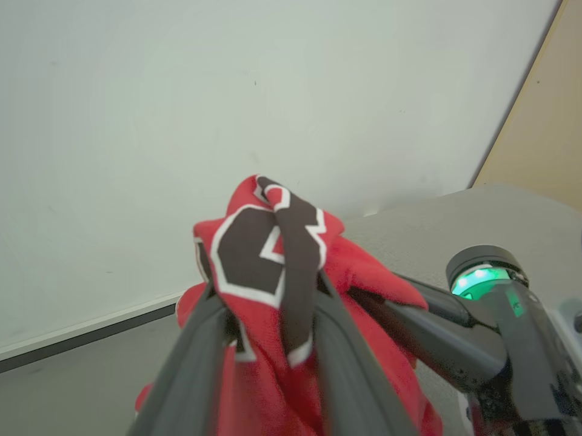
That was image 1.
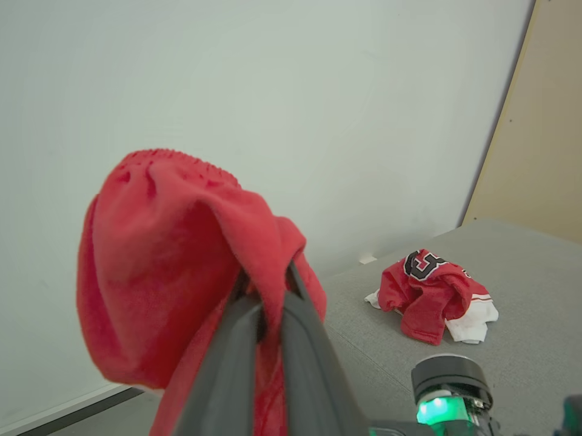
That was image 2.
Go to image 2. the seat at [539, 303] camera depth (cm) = 63
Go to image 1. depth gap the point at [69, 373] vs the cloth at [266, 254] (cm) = 52
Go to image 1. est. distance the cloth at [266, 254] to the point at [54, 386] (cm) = 79
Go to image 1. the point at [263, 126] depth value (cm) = 71
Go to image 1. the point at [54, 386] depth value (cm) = 57
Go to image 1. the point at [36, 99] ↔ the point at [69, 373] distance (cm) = 58
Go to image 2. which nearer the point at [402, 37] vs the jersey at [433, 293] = jersey at [433, 293]
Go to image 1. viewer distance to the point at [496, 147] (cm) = 158
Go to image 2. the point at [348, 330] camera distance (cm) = 56
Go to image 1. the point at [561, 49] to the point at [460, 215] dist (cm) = 114
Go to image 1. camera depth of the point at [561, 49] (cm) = 132
